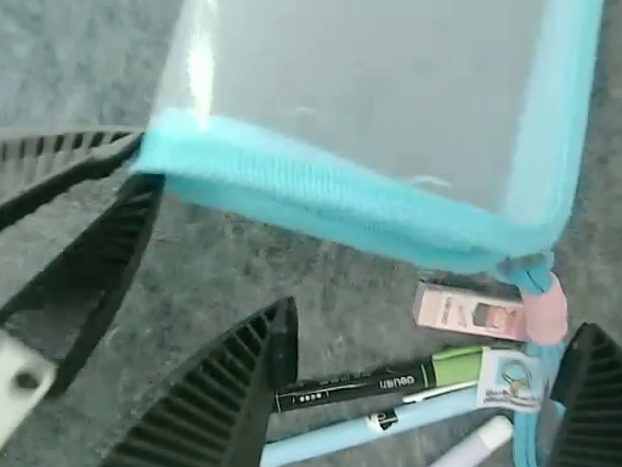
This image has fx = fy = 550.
In terms of distance to the camera, between the spot at pixel (x=230, y=350) and the spot at pixel (x=68, y=16) the larger belongs to the spot at pixel (x=68, y=16).
The spot at pixel (x=282, y=353) appears at a camera distance of 4.8in.
The camera is separated from the spot at pixel (x=73, y=122) by 9.3in.
The camera sees the spot at pixel (x=316, y=392) at a depth of 9.9in.
